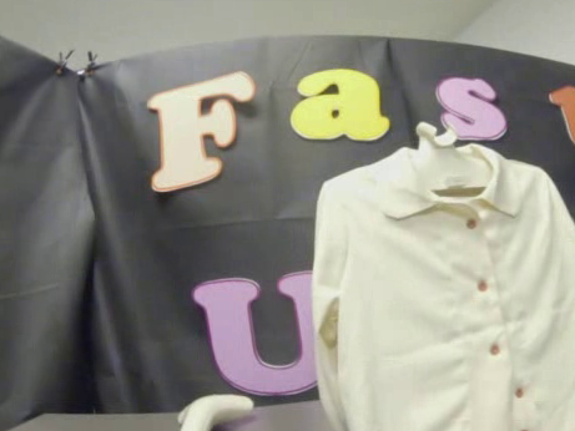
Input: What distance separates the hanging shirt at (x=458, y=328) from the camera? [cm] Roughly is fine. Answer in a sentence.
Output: In camera coordinates, the hanging shirt at (x=458, y=328) has a depth of 47 cm.
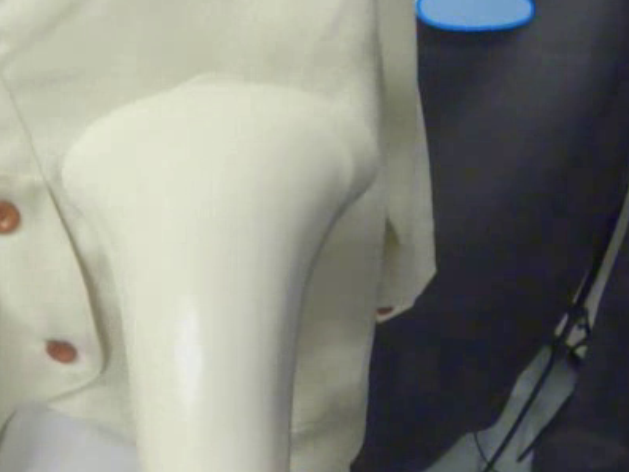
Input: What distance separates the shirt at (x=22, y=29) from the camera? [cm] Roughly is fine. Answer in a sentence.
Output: In camera coordinates, the shirt at (x=22, y=29) has a depth of 15 cm.
